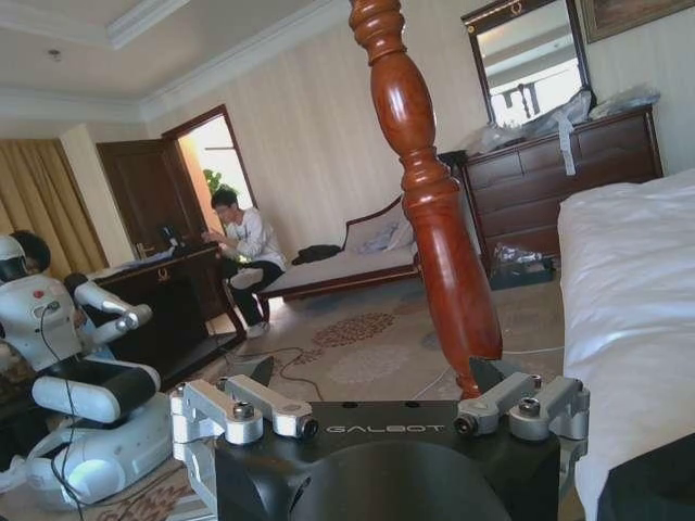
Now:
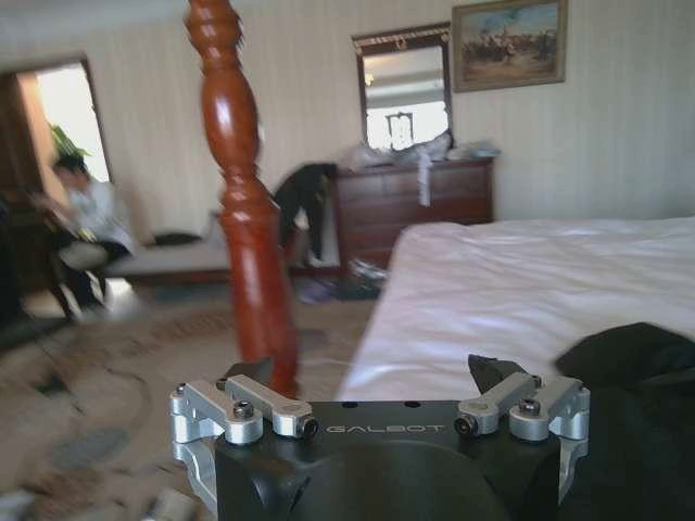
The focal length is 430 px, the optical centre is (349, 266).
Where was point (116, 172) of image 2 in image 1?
[259, 199]
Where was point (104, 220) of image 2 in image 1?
[257, 244]
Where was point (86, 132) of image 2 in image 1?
[230, 170]
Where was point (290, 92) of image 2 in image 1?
hidden
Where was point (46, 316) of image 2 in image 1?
[223, 333]
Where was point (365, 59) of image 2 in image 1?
[479, 36]
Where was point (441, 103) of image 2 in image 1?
[571, 61]
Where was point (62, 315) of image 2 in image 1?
[234, 331]
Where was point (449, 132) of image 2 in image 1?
[588, 89]
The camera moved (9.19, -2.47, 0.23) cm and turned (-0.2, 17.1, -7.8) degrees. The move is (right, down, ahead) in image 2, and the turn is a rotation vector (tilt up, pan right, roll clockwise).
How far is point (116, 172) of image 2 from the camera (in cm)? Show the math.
Match in image 1: (259, 199)
Lens distortion: small
Without the rotation = (259, 199) rotated by (0.2, -17.1, 7.8) degrees = (124, 167)
Parallax in x = 124 − 116 = 8 px, too small to triangulate
Depth ≈ 396.2 cm
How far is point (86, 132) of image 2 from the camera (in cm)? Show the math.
Match in image 1: (230, 170)
Lens distortion: small
Without the rotation = (230, 170) rotated by (0.2, -17.1, 7.8) degrees = (92, 128)
Parallax in x = 92 − 86 = 6 px, too small to triangulate
Depth ≈ 398.0 cm
